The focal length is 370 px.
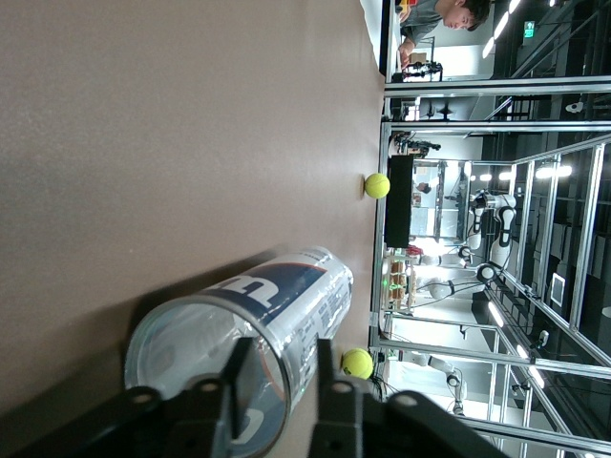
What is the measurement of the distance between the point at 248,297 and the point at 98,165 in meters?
0.081

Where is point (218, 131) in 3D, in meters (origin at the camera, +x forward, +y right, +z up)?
(0.225, -0.055, 0.062)

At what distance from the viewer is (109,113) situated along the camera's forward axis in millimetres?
143

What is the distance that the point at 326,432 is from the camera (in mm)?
92

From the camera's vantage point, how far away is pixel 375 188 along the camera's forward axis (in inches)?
38.30

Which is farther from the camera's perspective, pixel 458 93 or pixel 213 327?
pixel 458 93

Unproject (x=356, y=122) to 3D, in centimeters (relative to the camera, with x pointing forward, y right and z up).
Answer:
(78.2, 10.2, 23.4)

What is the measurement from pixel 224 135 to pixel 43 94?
122 mm

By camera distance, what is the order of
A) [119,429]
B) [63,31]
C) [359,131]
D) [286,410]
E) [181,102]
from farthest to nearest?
1. [359,131]
2. [181,102]
3. [286,410]
4. [63,31]
5. [119,429]

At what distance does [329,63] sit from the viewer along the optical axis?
508 millimetres

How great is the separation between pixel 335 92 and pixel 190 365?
465 mm

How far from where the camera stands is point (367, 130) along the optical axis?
956 mm

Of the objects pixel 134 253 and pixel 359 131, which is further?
pixel 359 131

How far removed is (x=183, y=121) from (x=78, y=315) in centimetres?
10.6

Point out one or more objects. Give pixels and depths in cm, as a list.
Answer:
- can (286, 306): 18.0 cm

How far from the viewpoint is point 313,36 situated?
41.8 centimetres

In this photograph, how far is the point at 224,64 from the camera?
0.748ft

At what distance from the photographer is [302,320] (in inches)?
7.31
